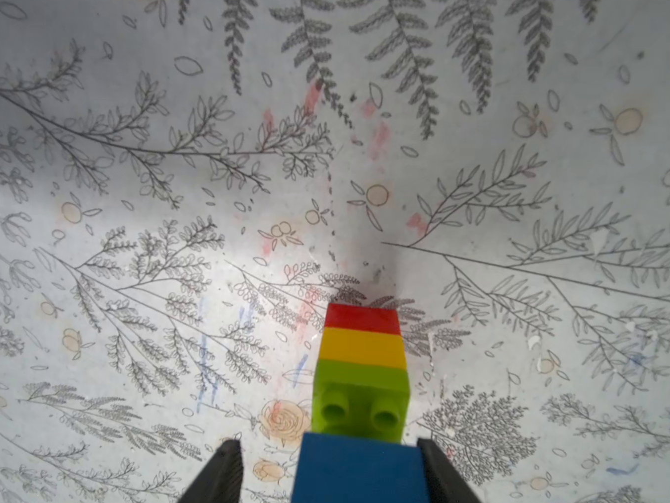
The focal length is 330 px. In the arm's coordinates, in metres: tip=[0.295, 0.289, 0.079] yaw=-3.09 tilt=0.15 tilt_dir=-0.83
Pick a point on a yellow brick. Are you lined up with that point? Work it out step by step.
Yellow brick: at (360, 347)
Where the gripper would land: (329, 457)
Offset right in the picture ~ 0.008 m
Offset up in the picture ~ 0.012 m
Picture right, in the arm's axes = (cos(yaw), sin(yaw)) = (cos(-3.09), sin(-3.09)) = (-0.999, -0.052)
Picture up, in the arm's axes = (-sin(yaw), cos(yaw)) = (0.052, -0.999)
Move = offset right * picture right + offset up * picture up = 0.008 * (-0.999, -0.052) + 0.012 * (0.052, -0.999) = (-0.007, -0.012) m
Target = tip + move = (0.295, 0.289) + (-0.007, -0.012) = (0.288, 0.277) m
Distance to move = sqrt((-0.007)**2 + (-0.012)**2) = 0.014 m
Lined up (within 0.02 m)? 0.014 < 0.02, so yes
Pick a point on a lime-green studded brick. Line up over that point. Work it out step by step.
Lime-green studded brick: at (360, 394)
Where the gripper would land: (329, 457)
Offset right in the picture ~ 0.007 m
Offset up in the picture ~ 0.008 m
Picture right, in the arm's axes = (cos(yaw), sin(yaw)) = (cos(-3.09), sin(-3.09)) = (-0.999, -0.052)
Picture up, in the arm's axes = (-sin(yaw), cos(yaw)) = (0.052, -0.999)
Move = offset right * picture right + offset up * picture up = 0.007 * (-0.999, -0.052) + 0.008 * (0.052, -0.999) = (-0.007, -0.008) m
Target = tip + move = (0.295, 0.289) + (-0.007, -0.008) = (0.288, 0.281) m
Distance to move = sqrt((-0.007)**2 + (-0.008)**2) = 0.011 m
Lined up before moving (within 0.02 m)? 0.011 < 0.02, so yes
